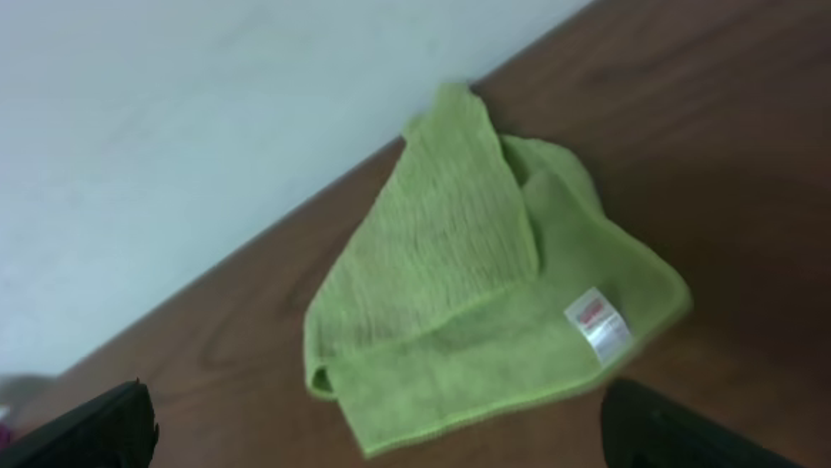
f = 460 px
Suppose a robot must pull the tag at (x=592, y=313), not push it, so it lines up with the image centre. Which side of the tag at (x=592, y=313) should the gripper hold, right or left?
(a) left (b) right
(a) left
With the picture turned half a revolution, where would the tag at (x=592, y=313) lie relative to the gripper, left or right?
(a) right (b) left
(b) left
